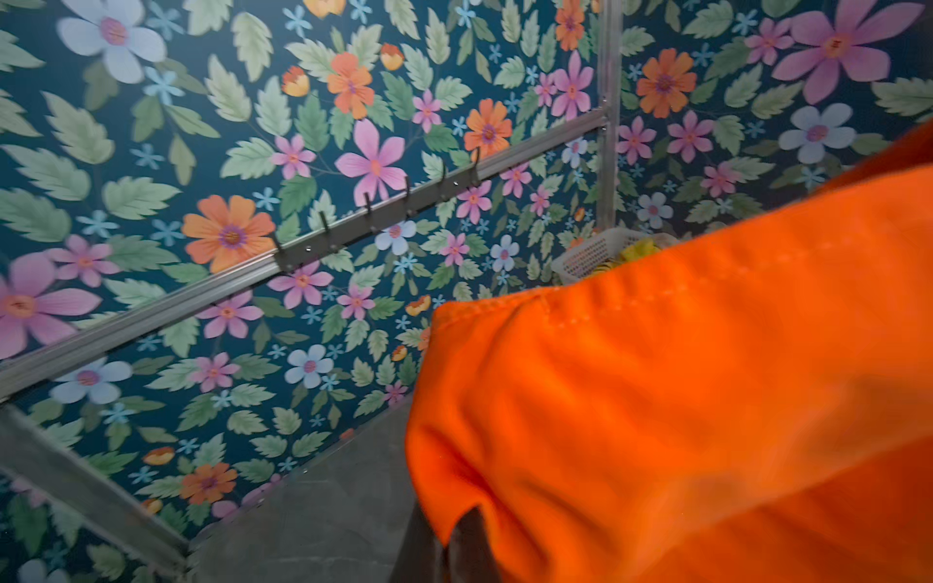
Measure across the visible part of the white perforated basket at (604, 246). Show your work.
Real size ≈ 28.1 cm
Edges: (553, 270), (648, 234)
Size in pixels = sqrt((648 - 553)^2 + (270 - 234)^2) = 102 px
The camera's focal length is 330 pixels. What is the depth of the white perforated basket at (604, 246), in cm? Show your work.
Depth = focal length * real size / size in pixels = 330 * 28.1 / 102 = 90.9 cm
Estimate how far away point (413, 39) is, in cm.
53.2
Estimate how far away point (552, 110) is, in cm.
72.9
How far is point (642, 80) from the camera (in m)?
0.724
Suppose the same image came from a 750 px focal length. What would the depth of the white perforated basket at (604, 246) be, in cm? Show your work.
Depth = focal length * real size / size in pixels = 750 * 28.1 / 102 = 206.6 cm
